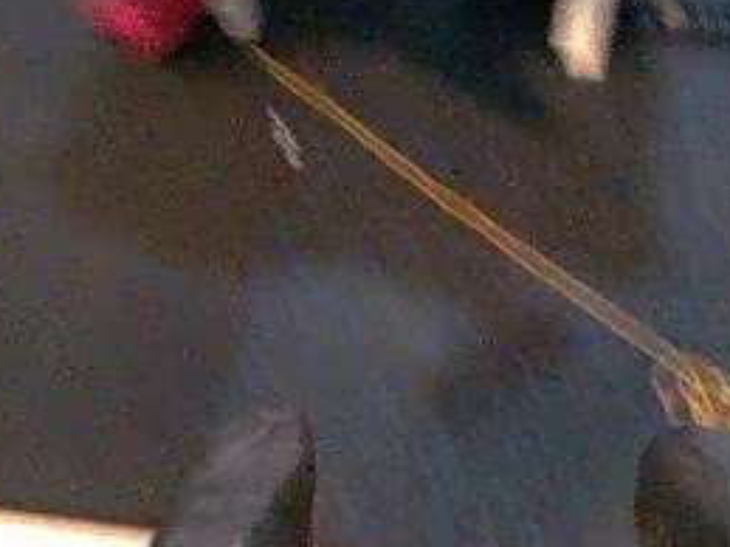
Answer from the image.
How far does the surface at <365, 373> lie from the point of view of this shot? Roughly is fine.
1.01 metres.
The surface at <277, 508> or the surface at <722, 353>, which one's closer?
The surface at <277, 508> is in front.
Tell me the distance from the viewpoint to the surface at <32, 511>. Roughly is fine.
Somewhere near 0.89 metres.
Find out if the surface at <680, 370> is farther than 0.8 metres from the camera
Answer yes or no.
yes
